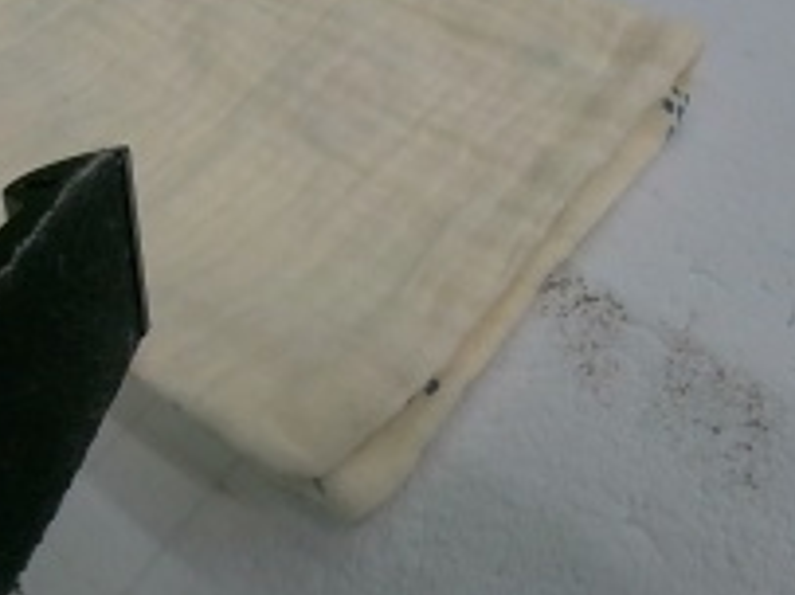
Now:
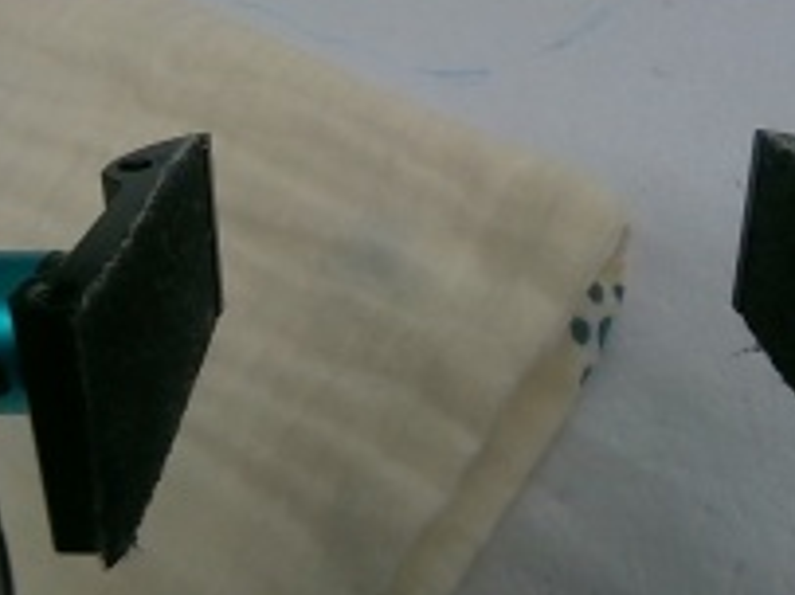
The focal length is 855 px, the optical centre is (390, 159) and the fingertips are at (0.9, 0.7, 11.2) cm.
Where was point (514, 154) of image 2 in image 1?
[626, 8]
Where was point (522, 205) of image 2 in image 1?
[633, 32]
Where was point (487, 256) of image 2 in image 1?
[616, 61]
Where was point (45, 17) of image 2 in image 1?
out of view
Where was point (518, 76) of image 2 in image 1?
out of view
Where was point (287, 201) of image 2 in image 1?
[494, 22]
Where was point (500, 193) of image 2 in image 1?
[623, 31]
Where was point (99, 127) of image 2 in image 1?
out of view
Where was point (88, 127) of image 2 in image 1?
out of view
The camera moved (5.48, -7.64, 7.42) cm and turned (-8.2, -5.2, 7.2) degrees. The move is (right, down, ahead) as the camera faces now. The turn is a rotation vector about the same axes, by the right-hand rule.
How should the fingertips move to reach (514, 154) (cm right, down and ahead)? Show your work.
Same point in image 1: (626, 8)
Lens distortion: small
Corrected for the turn = (626, 8) rotated by (8.2, 5.2, -7.2) degrees = (693, -165)
Disparity in y = -165 - 154 = -319 px
Pixels from centre = -165 - 159 = -324 px
Depth = (focal length * move down - pixels from centre * move ahead) / disparity = (855 * (-7.64) - (-324) * 7.42) / (-319) = (-6532.2 - (-2404.08)) / (-319) = -4128.12 / (-319) = 12.9 cm
Right of the camera = (x - centre x) * depth / focal length = (514 - 390) * 12.9 / 855 = 1.9 cm
Down from the camera = (y - centre y) * depth / focal length = (154 - 159) * 12.9 / 855 = -0.1 cm
From the fingertips = (right, down, depth) - fingertips = (1.9, -0.1, 12.9) - (0.9, 0.7, 11.2) = (1.0, -0.8, 1.7) cm
If I closed now, would that point be between the fingertips? no
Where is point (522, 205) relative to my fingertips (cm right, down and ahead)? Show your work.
Same point in image 1: (633, 32)
Lens distortion: small
Corrected for the turn = (633, 32) rotated by (8.2, 5.2, -7.2) degrees = (702, -139)
Disparity in y = -139 - 205 = -344 px
Pixels from centre = -139 - 159 = -298 px
Depth = (focal length * move down - pixels from centre * move ahead) / disparity = (855 * (-7.64) - (-298) * 7.42) / (-344) = (-6532.2 - (-2211.16)) / (-344) = -4321.04 / (-344) = 12.6 cm
Right of the camera = (x - centre x) * depth / focal length = (522 - 390) * 12.6 / 855 = 1.9 cm
Down from the camera = (y - centre y) * depth / focal length = (205 - 159) * 12.6 / 855 = 0.7 cm
From the fingertips = (right, down, depth) - fingertips = (1.9, 0.7, 12.6) - (0.9, 0.7, 11.2) = (1.0, 0.0, 1.4) cm
If I closed now, would that point be between the fingertips? maybe
